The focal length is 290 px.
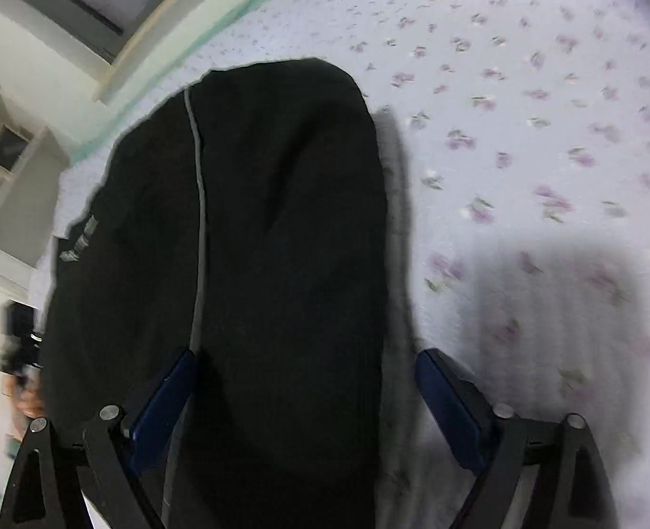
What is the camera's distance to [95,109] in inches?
27.04

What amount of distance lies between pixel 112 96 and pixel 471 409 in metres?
1.14

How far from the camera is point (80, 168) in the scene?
0.72m

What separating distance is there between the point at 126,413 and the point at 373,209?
120mm

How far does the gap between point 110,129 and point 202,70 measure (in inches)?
24.16

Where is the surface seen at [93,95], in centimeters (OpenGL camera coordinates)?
(-79.1, 60.2, -63.4)

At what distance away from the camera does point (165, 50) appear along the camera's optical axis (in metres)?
0.56

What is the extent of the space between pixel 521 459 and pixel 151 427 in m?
0.10

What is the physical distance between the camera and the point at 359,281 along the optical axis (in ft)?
0.36

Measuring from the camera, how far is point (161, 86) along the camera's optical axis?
19.93 inches

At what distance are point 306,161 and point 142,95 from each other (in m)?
0.81

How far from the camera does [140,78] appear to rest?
0.63 metres

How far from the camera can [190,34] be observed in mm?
528

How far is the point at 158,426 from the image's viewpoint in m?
0.07

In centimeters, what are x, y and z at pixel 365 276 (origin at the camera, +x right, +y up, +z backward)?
(1.6, -0.5, -11.2)

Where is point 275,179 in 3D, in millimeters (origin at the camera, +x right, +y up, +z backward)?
(-23, 40, -132)

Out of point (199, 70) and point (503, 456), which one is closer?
point (503, 456)

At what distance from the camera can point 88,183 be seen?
682 millimetres

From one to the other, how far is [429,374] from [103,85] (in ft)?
3.68
